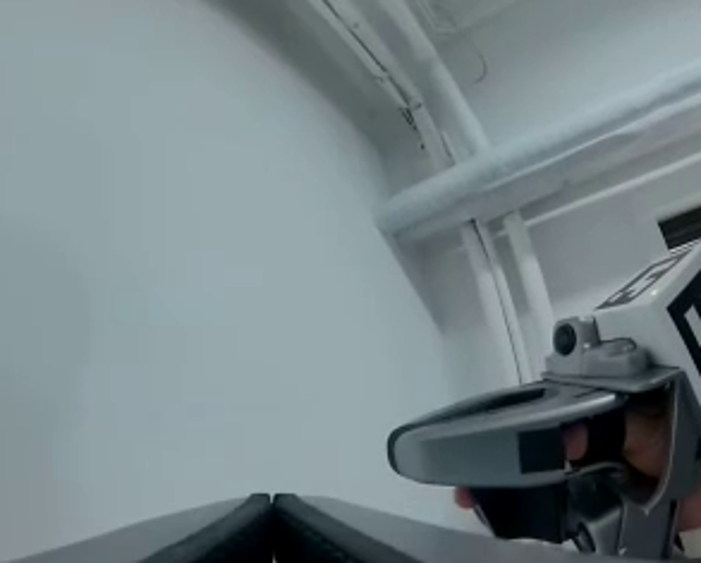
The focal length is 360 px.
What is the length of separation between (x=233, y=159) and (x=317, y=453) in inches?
27.41

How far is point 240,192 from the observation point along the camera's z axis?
777 millimetres

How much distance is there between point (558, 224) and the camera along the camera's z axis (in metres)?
1.507

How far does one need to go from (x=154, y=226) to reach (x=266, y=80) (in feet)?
2.435

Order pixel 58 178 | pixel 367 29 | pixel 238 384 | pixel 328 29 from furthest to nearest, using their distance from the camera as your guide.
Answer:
1. pixel 328 29
2. pixel 367 29
3. pixel 238 384
4. pixel 58 178

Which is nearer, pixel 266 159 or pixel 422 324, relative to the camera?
pixel 266 159

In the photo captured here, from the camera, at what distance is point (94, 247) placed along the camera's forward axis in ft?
1.461

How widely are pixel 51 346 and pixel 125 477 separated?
206 mm

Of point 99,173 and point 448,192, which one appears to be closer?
point 99,173

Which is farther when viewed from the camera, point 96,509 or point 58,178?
point 58,178

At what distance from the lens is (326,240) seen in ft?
3.408

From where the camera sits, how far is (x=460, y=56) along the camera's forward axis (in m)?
1.696

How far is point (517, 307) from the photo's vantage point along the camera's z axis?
1.482 meters

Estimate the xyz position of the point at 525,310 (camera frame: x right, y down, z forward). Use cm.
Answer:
(71.9, 10.8, 146.7)

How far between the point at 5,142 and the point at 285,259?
610 mm

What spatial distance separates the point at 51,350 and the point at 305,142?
0.971 meters

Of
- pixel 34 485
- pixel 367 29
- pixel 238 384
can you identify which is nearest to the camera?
pixel 34 485

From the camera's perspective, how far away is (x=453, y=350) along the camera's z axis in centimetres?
168.3

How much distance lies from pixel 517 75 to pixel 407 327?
126.4 cm

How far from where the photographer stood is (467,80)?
1.658 meters

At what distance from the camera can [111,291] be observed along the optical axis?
451 millimetres

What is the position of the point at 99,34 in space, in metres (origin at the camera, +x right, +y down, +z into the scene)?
(-0.480, -0.529, 0.554)

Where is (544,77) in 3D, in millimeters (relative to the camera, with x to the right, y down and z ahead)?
(896, -909, 1503)
